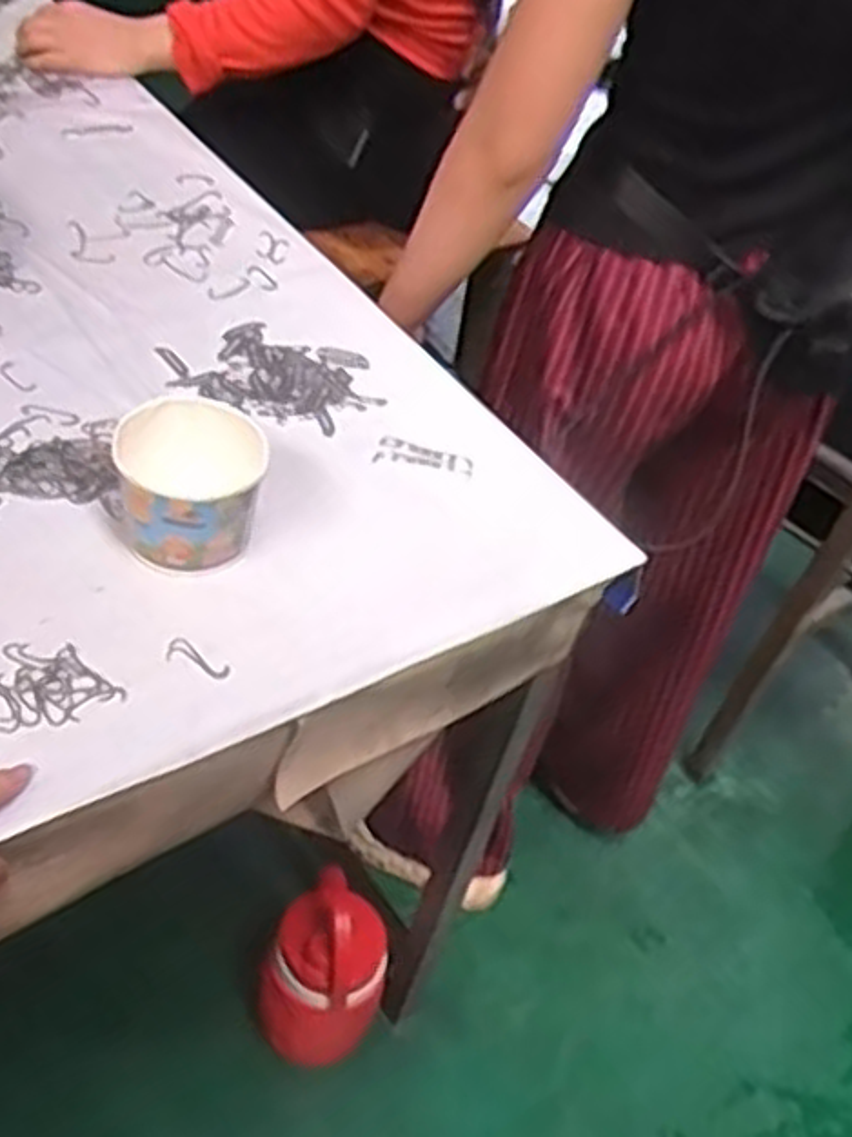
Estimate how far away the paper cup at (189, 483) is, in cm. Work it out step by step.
Opposite edges: (189, 396), (189, 571)
Actual span ≈ 10.8 cm
Span in pixels = 571 - 396 = 175 px
Focal length ≈ 1160 px
Depth = focal length * actual span / span in pixels = 1160 * 10.8 / 175 = 71.6 cm
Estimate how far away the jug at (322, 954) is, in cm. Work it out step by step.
Opposite edges: (359, 894), (287, 1061)
Actual span ≈ 19.2 cm
Span in pixels = sqrt((359 - 287)^2 + (1061 - 894)^2) = 182 px
Depth = focal length * actual span / span in pixels = 1160 * 19.2 / 182 = 122.4 cm
